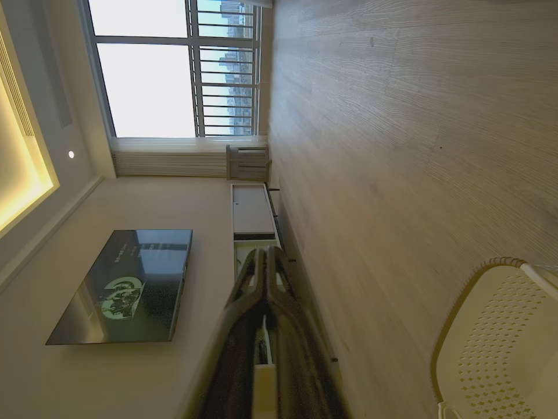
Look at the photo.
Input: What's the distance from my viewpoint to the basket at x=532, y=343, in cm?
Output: Roughly 45.6 cm
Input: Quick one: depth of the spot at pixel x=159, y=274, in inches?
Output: Roughly 84.2 in
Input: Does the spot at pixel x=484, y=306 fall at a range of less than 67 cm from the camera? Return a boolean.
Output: True
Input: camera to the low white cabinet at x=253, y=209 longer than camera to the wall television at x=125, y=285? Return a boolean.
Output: True
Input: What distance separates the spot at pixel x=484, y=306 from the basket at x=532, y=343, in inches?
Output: Roughly 4.4 in
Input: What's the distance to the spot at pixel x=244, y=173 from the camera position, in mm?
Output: Roughly 3739 mm
